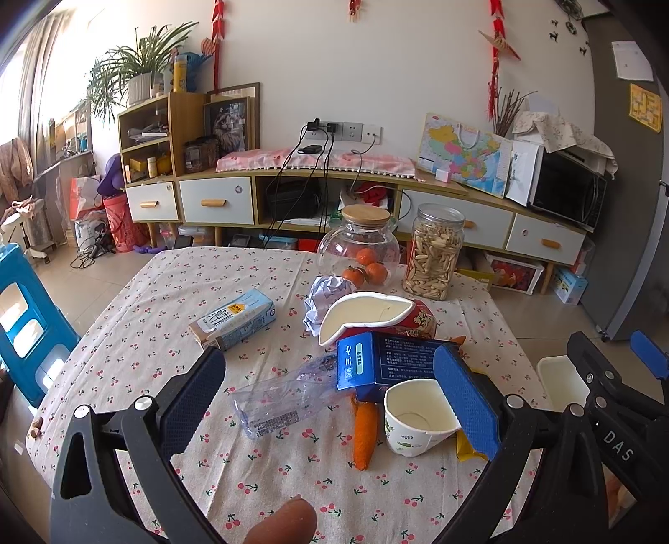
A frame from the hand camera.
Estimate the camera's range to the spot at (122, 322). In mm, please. Estimated at 337 millimeters.
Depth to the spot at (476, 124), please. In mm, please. 867 millimeters from the camera.
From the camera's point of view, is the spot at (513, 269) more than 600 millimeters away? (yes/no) Yes
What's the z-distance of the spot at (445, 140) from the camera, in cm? 92.1 centimeters, roughly.
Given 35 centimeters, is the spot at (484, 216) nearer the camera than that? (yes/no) No
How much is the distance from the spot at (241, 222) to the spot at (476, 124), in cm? My estimate is 113.2 centimeters.
